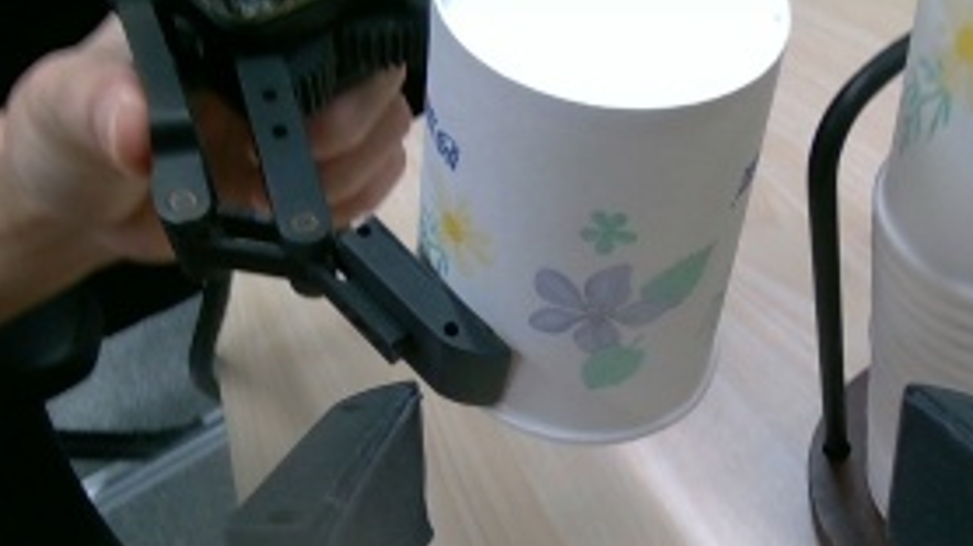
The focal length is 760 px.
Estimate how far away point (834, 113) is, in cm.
16.0
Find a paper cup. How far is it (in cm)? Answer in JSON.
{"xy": [600, 64], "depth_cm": 10.6}
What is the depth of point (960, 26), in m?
0.117
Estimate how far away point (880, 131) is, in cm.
34.8
